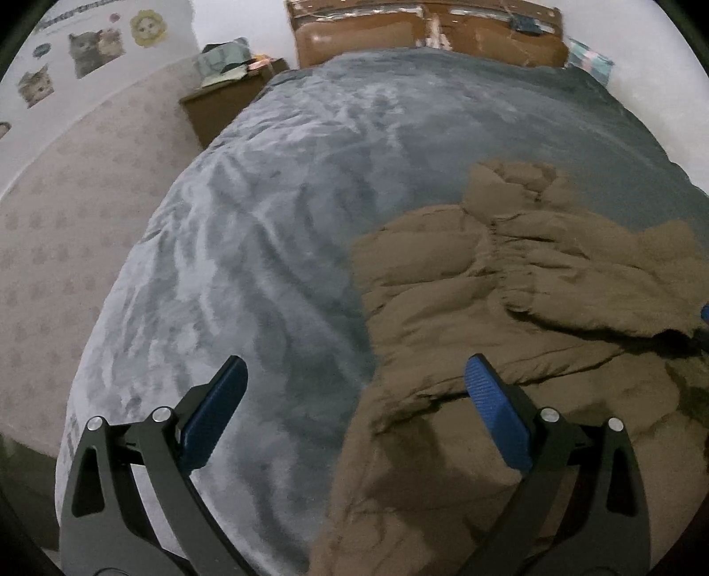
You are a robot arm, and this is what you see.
How far away from the viewer does pixel (264, 95) sit? Round it. roughly 34 in
Give me the depth of pixel (457, 399). Round it. roughly 7 in
the depth at pixel (171, 107)? Round it. roughly 46 in
Depth reading at pixel (458, 396)? Round it. roughly 7 in
What's the camera depth reading for pixel (330, 91)? Round it. roughly 29 in
is pixel (274, 126) more distant from the lens than pixel (391, 138)
Reply YES or NO. YES
